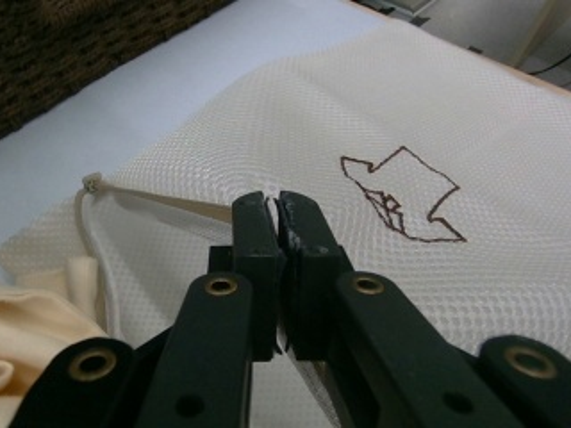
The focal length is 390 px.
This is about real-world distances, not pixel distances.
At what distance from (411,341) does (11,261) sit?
24.7 centimetres

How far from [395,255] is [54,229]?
208mm

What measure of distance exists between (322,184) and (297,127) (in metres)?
0.056

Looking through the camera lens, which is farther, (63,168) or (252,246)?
(63,168)

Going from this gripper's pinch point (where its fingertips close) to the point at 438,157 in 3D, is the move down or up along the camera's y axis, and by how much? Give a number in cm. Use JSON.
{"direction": "up", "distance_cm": 4.5}

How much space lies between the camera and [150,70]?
331mm

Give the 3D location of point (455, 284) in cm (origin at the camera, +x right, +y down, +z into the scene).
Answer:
(8.9, 3.7, 21.3)

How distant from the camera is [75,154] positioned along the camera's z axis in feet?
0.900

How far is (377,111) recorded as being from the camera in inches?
11.89

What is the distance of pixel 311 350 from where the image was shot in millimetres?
82

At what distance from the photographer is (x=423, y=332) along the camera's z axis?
0.205ft

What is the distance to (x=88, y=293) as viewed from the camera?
18.8cm

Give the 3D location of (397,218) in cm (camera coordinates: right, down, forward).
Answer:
(6.8, 0.3, 24.6)

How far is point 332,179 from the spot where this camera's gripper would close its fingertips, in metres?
0.155

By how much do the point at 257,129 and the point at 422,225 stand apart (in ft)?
0.427

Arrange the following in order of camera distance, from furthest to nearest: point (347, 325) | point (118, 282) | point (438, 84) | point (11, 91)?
point (438, 84) > point (11, 91) > point (118, 282) > point (347, 325)

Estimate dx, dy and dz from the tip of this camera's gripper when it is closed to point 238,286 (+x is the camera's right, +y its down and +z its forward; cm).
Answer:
(-0.7, 0.7, -4.1)

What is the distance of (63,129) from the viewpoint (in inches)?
11.37

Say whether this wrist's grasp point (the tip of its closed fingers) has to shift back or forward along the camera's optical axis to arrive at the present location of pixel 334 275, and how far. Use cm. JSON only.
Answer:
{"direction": "back", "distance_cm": 3.2}

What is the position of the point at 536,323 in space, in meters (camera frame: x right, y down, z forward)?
(0.117, 0.052, 0.193)

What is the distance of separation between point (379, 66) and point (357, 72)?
2.0 centimetres

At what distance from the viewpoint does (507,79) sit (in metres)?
0.326

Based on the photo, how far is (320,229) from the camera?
9.0cm

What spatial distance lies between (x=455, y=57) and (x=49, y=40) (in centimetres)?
32.6

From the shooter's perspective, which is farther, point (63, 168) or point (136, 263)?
point (63, 168)

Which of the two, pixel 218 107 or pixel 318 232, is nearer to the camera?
pixel 318 232

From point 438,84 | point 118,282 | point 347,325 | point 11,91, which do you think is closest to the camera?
point 347,325
